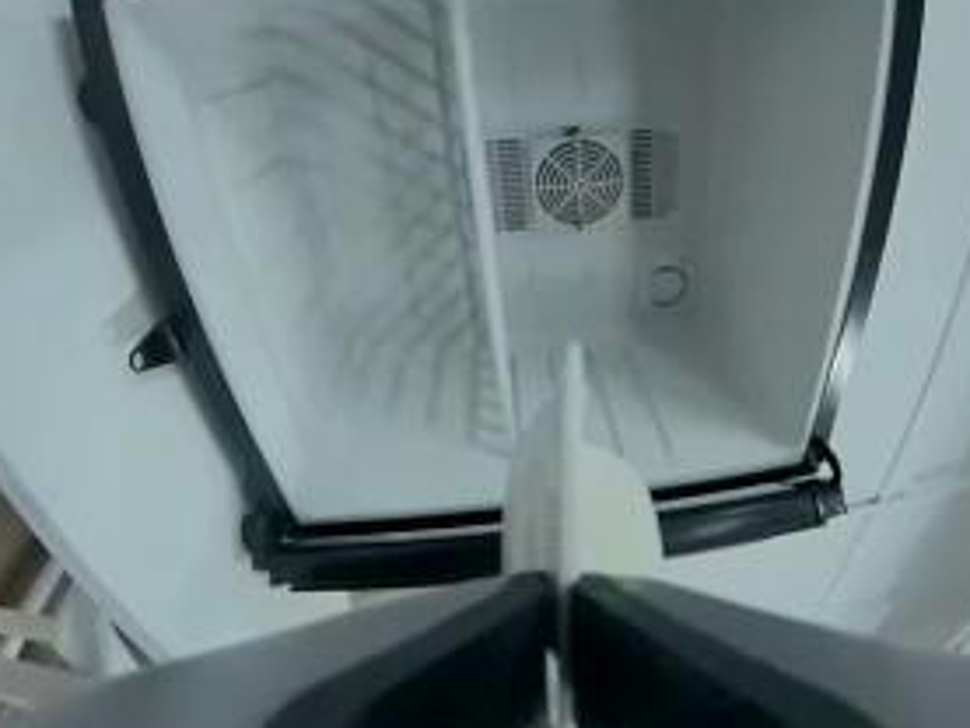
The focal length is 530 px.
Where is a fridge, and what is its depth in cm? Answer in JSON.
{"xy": [358, 197], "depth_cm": 45.7}
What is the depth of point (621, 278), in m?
0.539
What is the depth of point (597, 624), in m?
0.094
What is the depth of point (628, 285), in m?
0.544
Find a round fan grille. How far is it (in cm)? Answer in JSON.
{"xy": [579, 176], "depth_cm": 46.8}
